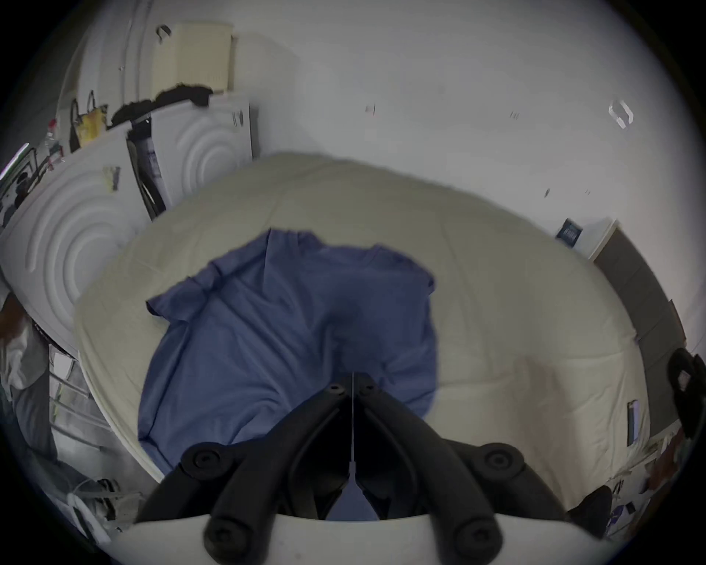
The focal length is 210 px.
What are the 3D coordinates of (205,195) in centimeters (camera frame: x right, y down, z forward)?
(-46.2, -27.5, 51.1)

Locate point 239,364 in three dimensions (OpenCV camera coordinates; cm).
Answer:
(-15.3, 10.9, 24.0)

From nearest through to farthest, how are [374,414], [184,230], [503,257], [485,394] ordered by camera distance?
[374,414] → [485,394] → [184,230] → [503,257]

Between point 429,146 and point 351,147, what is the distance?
37.9cm

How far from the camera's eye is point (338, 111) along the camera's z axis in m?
0.784

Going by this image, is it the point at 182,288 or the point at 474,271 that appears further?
the point at 474,271

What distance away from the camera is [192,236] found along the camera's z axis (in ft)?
1.266

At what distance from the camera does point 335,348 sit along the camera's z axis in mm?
275

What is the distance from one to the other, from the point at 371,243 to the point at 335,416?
389 millimetres

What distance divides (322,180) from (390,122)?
0.503m

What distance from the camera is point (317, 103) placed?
768mm

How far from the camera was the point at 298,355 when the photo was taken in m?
0.261

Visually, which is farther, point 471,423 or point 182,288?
point 182,288

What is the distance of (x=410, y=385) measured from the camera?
249 millimetres

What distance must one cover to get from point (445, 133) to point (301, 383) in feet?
3.481

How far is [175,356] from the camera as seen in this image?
220 mm

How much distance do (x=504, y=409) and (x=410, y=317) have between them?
8.58 inches

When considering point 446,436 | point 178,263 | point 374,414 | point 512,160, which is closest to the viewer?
point 374,414

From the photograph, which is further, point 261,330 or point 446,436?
point 261,330

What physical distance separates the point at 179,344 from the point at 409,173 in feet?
3.548

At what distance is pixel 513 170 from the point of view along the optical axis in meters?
0.722

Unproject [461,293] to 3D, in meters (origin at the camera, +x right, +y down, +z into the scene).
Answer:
(0.211, 0.019, 0.371)

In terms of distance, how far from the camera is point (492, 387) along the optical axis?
0.250 meters
